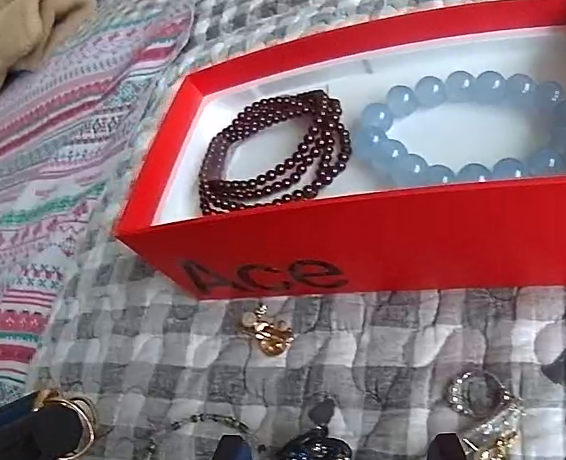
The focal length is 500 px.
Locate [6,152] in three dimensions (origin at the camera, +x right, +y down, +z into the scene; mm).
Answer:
(-413, -131, 669)

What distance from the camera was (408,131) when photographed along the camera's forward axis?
0.580ft

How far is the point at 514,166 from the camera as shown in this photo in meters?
0.138

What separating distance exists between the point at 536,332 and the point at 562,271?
0.022m

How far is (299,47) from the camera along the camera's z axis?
210 mm

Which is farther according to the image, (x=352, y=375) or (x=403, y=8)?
(x=403, y=8)

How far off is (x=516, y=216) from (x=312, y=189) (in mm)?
74

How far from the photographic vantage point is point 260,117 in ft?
0.720

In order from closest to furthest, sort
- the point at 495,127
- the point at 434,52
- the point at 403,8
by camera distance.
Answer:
the point at 495,127 < the point at 434,52 < the point at 403,8

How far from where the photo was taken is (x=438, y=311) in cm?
17.0

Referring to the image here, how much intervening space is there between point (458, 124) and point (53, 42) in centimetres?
79.2

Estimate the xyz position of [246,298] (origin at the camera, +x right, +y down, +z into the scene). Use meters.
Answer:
(-0.016, 0.030, 0.218)

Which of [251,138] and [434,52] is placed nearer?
[434,52]

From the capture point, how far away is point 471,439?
0.135 meters

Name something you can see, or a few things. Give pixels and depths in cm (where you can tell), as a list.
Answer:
- small gold charm [267,332]: 19.9 cm
- red box [421,234]: 14.8 cm
- thin beaded bracelet [195,430]
- pale blue bead bracelet [482,128]
- maroon bead bracelet [274,154]

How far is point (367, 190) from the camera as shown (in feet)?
0.557

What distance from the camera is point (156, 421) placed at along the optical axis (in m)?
0.200

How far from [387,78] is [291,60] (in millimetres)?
45
